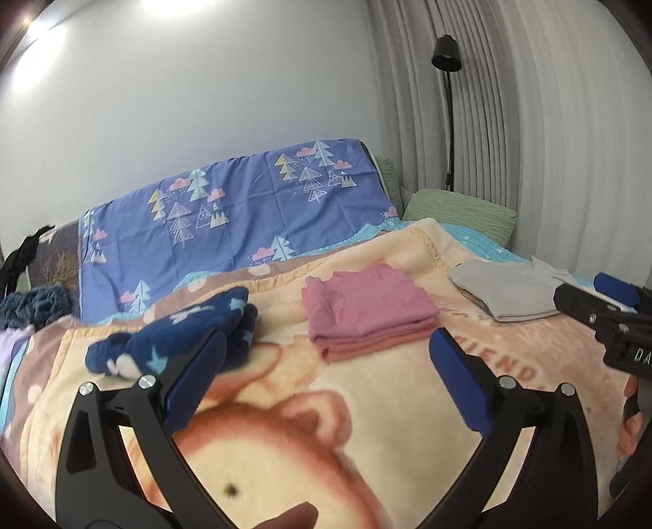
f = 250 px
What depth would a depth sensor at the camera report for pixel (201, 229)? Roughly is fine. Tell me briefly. 90 centimeters or so.
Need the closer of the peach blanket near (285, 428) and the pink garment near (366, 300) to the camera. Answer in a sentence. I'd say the peach blanket.
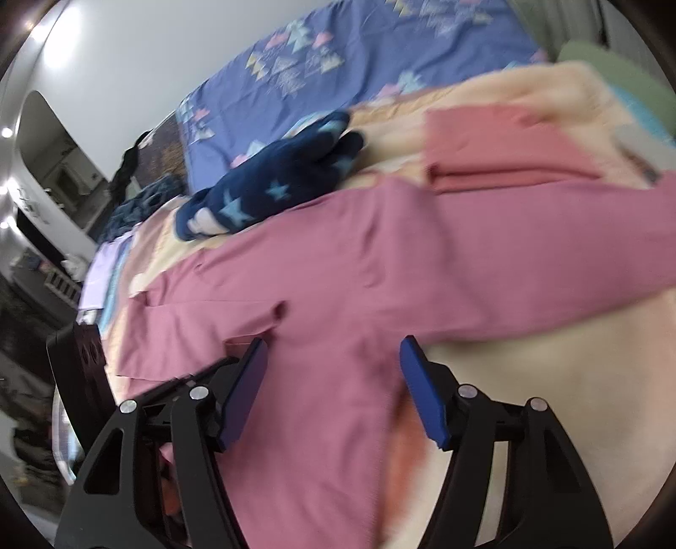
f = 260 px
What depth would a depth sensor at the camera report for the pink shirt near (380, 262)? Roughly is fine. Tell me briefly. 19 centimeters or so.
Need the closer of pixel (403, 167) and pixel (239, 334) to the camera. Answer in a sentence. I'd say pixel (239, 334).
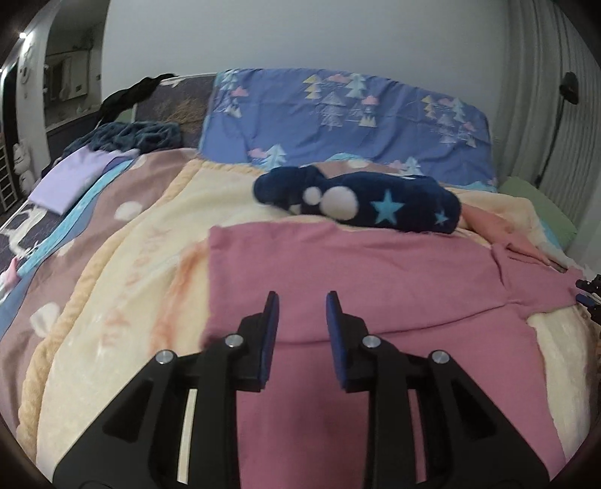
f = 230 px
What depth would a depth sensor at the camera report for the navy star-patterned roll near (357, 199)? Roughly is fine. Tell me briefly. 35 centimeters or so.
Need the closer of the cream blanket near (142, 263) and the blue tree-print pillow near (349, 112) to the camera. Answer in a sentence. I'd say the cream blanket.
